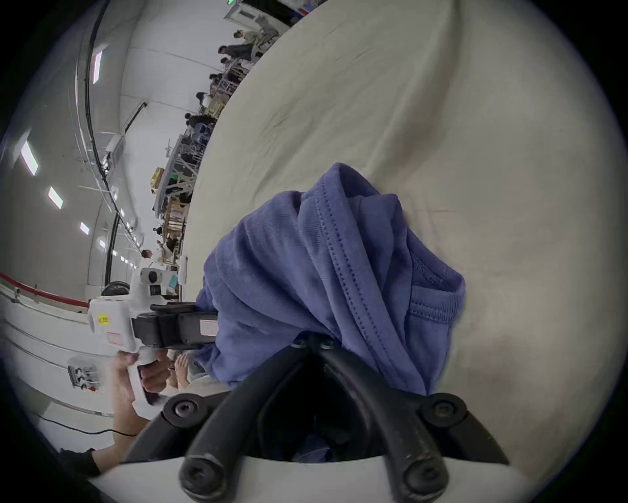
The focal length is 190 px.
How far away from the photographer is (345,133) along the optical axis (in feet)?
0.462

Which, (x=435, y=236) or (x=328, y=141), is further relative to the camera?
(x=328, y=141)

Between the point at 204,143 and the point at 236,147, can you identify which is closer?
the point at 236,147

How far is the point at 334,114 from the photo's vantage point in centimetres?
15.5

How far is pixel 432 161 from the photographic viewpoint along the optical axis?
8.8cm

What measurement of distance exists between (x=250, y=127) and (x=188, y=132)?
32.023 feet

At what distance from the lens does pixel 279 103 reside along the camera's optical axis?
0.855 feet

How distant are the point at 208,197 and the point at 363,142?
0.564m

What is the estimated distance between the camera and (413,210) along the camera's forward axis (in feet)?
0.317

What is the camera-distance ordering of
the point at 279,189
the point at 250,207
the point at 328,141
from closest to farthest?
the point at 328,141 → the point at 279,189 → the point at 250,207

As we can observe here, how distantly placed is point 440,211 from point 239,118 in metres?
0.645

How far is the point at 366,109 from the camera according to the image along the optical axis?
126 mm

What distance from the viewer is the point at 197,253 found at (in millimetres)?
534

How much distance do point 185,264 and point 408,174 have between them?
34.52 inches

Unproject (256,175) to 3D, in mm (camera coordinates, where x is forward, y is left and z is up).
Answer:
(260, 87, 116)

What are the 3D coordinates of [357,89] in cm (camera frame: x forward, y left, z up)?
(13.5, -4.3, 16.1)

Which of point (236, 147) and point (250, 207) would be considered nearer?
point (250, 207)

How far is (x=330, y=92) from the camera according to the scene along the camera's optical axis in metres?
0.164

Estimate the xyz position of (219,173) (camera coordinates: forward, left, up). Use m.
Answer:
(0.475, 0.279, 0.232)

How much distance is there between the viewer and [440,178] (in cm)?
8.5

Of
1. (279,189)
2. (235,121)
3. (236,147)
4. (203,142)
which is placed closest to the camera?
(279,189)

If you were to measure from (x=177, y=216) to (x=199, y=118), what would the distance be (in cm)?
323.2

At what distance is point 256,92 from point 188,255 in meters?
0.701
